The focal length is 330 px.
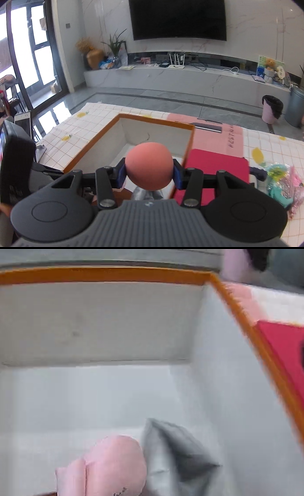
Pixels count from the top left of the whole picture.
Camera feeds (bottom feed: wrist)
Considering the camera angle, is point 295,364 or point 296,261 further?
point 296,261

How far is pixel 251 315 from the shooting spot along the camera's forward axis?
1.557 ft

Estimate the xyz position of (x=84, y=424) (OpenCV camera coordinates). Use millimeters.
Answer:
(-59, 45, 281)

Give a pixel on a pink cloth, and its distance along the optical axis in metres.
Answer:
(103, 474), 0.140 metres

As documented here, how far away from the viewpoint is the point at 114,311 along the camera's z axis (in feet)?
0.997

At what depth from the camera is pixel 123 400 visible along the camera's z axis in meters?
0.308

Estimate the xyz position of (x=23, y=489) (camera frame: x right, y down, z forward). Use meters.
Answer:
(-0.097, 0.089, 0.227)

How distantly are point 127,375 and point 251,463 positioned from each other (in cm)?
15.6

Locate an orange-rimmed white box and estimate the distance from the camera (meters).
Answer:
[94,275], 0.274 meters

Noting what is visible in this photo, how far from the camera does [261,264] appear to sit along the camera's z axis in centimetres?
137.0

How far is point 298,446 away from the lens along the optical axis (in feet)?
0.574

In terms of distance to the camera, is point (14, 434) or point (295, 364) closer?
point (295, 364)

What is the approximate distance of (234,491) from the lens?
0.813 ft

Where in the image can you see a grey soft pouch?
(182, 469)

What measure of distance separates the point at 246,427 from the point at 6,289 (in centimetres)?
22.5

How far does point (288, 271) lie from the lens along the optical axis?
1629mm

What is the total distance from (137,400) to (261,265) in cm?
128.9

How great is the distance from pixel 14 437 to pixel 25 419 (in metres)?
0.022

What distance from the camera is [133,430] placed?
0.286m

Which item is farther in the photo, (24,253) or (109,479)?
(24,253)
